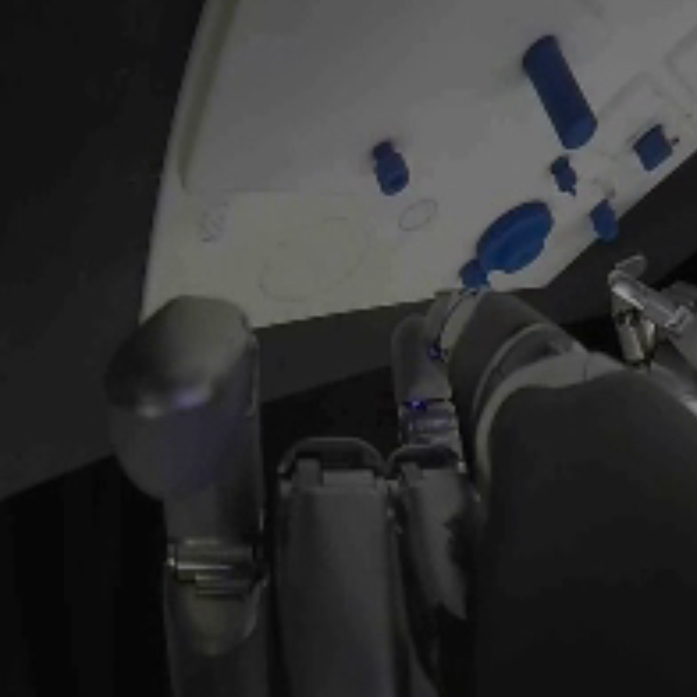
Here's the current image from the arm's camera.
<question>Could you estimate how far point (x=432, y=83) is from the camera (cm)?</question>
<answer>17.2 centimetres</answer>
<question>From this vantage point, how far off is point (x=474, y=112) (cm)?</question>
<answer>19.5 centimetres</answer>
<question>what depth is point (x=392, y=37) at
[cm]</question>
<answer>15.0 centimetres</answer>
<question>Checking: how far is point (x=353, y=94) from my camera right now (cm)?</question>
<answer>16.3 centimetres</answer>
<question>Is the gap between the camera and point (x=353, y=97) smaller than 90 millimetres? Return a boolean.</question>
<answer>false</answer>
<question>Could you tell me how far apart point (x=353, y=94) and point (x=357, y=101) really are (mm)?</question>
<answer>3 millimetres</answer>
